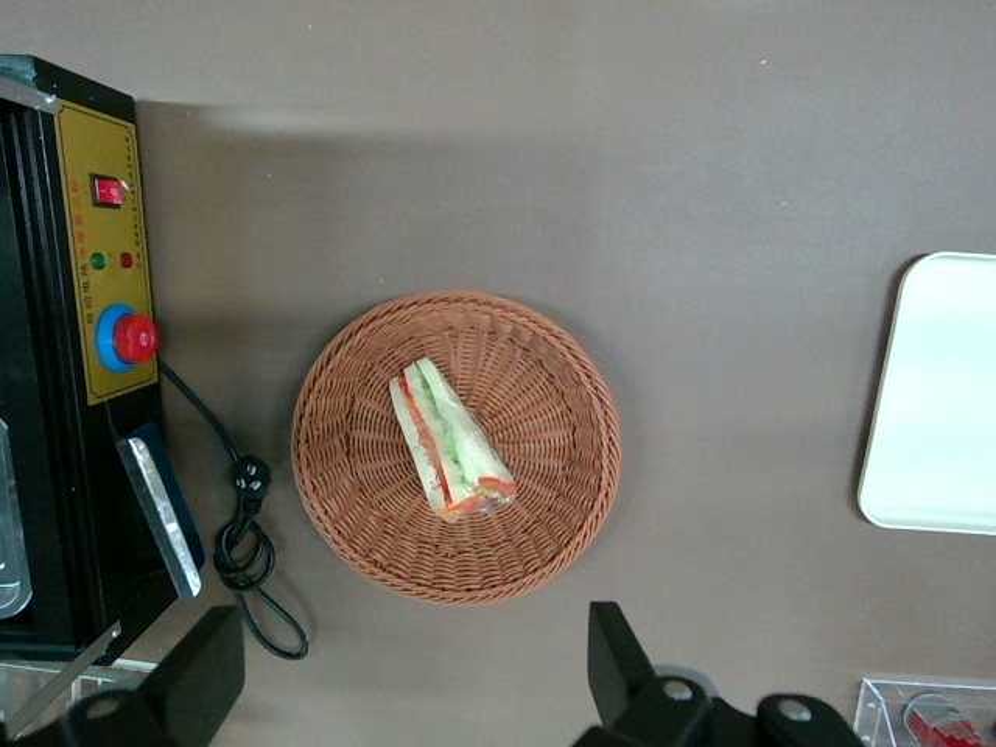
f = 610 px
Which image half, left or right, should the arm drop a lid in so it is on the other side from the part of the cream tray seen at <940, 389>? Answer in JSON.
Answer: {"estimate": "left"}
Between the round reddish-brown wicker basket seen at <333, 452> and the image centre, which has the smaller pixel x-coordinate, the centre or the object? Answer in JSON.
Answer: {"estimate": "the object"}
